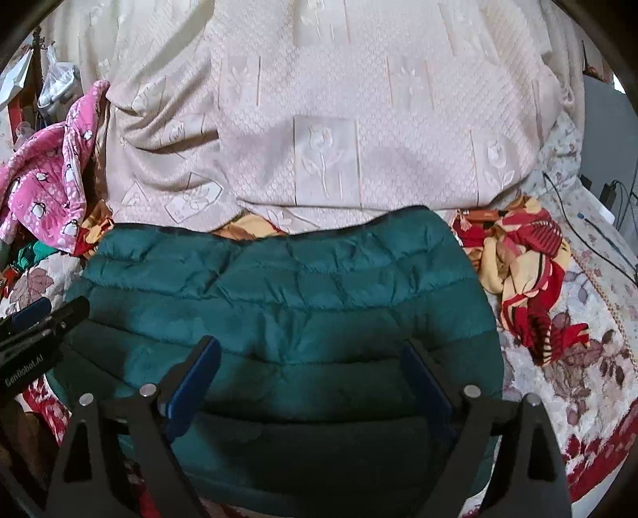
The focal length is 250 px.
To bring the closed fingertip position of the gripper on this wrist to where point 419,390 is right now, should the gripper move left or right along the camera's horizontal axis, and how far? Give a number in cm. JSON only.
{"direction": "right", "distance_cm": 4.4}

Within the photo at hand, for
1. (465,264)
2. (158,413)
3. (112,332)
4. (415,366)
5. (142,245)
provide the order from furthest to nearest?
(142,245) > (465,264) > (112,332) > (415,366) > (158,413)

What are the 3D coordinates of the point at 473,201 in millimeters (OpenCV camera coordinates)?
(284, -122, 337)

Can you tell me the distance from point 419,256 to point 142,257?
277mm

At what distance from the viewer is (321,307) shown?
0.18 m

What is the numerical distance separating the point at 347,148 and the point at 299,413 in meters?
0.41

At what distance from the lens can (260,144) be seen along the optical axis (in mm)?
388

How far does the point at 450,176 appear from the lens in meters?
0.34

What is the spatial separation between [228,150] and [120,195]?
37.2 cm

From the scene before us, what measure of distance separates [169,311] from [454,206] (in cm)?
43.2

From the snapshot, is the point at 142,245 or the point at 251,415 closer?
the point at 251,415

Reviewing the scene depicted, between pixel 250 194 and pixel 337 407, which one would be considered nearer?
pixel 337 407

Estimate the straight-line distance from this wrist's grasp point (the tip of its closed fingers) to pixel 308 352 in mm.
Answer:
28

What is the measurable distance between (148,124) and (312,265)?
0.55 metres

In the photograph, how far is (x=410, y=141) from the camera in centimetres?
35.7

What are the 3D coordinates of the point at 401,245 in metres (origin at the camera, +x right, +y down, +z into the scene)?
(0.084, -0.024, 0.206)

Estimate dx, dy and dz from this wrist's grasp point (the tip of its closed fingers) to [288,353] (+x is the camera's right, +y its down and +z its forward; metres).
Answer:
(-0.014, 0.016, 0.023)

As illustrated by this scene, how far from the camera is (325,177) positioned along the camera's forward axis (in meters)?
0.41

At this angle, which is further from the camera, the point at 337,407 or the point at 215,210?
the point at 215,210

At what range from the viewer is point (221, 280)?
0.19 metres

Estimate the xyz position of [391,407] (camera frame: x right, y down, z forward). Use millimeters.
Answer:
(48, 78, 120)

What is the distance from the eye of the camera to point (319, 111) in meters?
0.37

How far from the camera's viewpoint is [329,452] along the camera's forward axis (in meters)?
0.10

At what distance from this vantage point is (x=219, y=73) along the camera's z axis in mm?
337

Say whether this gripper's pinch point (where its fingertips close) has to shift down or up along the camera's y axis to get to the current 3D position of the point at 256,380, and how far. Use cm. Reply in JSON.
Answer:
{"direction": "down", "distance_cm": 2.9}

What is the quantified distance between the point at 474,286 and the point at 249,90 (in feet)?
1.55

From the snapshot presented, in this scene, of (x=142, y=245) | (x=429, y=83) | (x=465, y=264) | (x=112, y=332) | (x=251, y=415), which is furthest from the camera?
(x=429, y=83)
